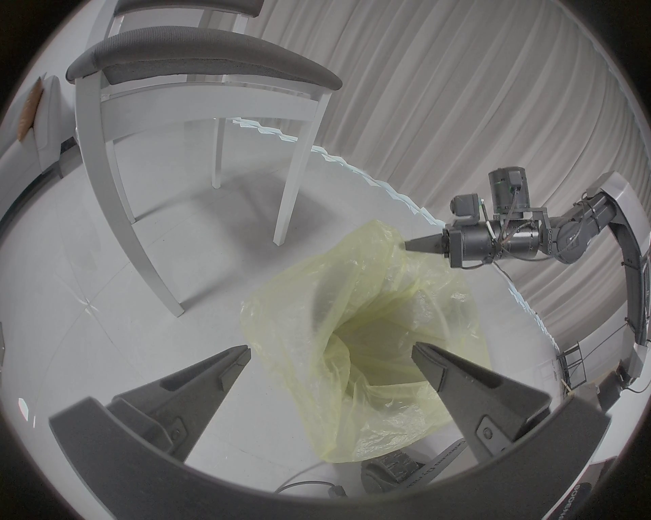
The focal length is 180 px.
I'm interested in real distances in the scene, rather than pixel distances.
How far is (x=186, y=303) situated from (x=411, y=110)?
4.755ft

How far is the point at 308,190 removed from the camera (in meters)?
0.808

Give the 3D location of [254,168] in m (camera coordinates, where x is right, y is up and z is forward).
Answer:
(-0.354, 0.463, 0.775)

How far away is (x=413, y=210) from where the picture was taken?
3.950ft

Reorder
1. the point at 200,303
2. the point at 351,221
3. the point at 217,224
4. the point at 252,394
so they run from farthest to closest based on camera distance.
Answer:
the point at 351,221 > the point at 217,224 > the point at 200,303 > the point at 252,394

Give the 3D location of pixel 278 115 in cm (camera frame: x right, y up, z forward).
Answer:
(-7.1, 22.0, 21.3)

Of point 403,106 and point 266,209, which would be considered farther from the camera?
point 403,106

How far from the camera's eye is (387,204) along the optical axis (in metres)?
1.052

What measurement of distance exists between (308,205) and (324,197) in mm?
140

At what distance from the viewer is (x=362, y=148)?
43.93 inches

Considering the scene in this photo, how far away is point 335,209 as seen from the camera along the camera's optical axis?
78.1cm

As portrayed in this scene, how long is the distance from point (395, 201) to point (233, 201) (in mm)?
1035

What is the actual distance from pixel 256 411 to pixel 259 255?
0.381 meters

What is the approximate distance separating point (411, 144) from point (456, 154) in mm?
312

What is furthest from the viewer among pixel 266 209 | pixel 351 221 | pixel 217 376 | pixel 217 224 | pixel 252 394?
pixel 351 221

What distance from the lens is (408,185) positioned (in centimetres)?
116.7

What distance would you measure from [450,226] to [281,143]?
1.331 metres

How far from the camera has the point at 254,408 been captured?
0.262 m

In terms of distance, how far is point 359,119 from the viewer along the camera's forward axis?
3.322 feet

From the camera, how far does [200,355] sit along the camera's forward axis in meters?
0.283

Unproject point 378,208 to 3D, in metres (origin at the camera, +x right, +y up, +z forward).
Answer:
(0.297, 0.301, 0.964)

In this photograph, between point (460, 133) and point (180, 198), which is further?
point (460, 133)

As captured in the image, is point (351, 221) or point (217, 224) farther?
point (351, 221)
